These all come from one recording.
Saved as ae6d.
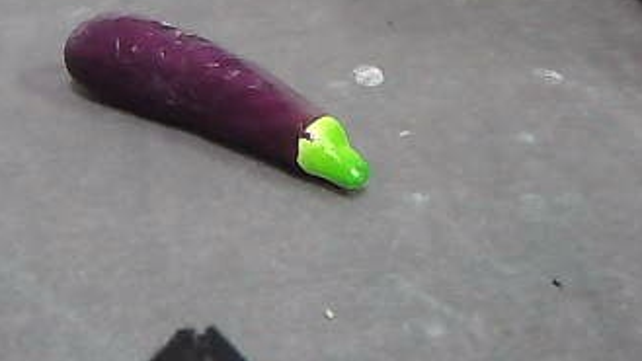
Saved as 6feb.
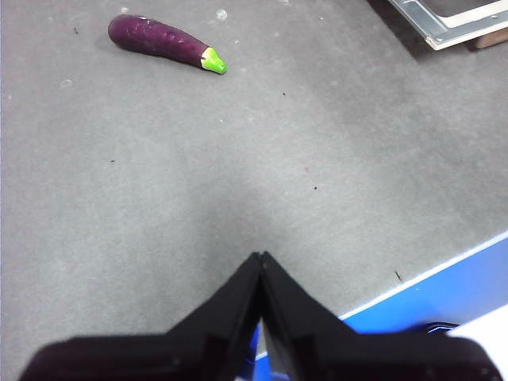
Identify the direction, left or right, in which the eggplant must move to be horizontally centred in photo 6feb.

Right

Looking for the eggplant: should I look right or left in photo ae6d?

Left

